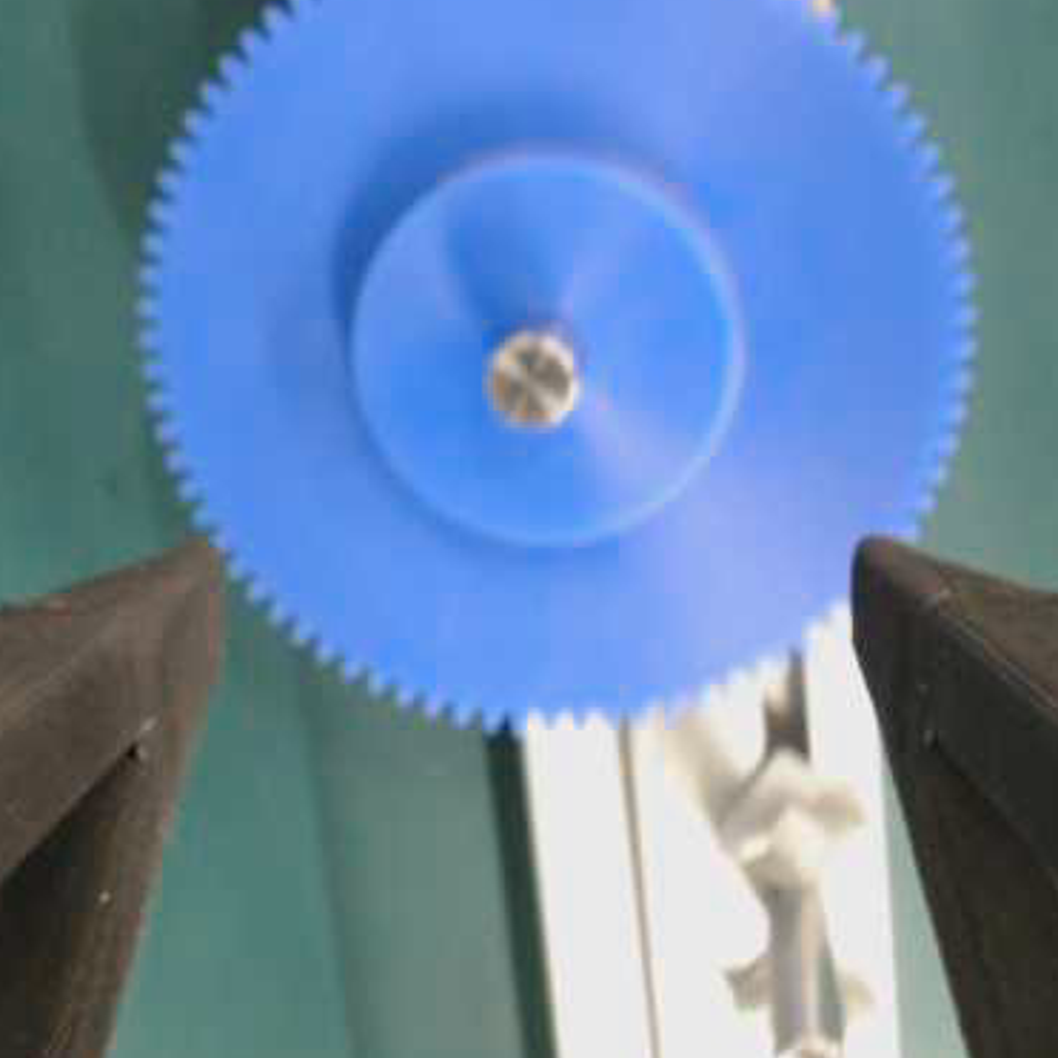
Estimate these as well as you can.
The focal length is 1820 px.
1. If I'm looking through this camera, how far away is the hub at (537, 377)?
~242 millimetres
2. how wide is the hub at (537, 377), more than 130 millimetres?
nope
